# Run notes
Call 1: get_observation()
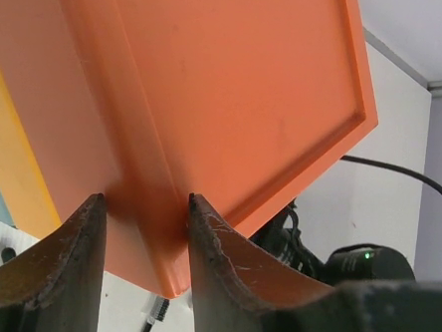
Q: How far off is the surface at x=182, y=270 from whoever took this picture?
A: Depth: 5.6 in.
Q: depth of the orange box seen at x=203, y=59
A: 6.1 in.
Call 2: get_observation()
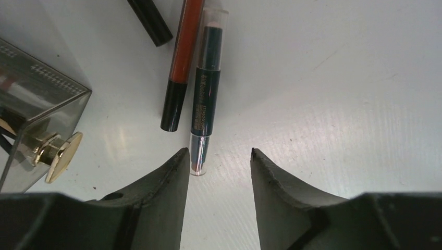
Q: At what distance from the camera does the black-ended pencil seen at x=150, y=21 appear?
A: I'd say 5.4 in.
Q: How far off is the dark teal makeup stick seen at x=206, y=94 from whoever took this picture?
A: Depth: 6.0 in.
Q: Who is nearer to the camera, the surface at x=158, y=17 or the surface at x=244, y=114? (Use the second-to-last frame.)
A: I'd say the surface at x=158, y=17.
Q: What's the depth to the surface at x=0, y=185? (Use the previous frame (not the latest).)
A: Depth: 8.4 in.
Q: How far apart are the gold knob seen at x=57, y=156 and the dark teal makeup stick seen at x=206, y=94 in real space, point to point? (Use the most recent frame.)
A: Close to 4.1 in.
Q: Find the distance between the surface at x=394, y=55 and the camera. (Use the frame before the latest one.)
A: 31.4 in from the camera.
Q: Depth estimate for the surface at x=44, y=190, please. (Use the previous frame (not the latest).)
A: 6.9 in from the camera.
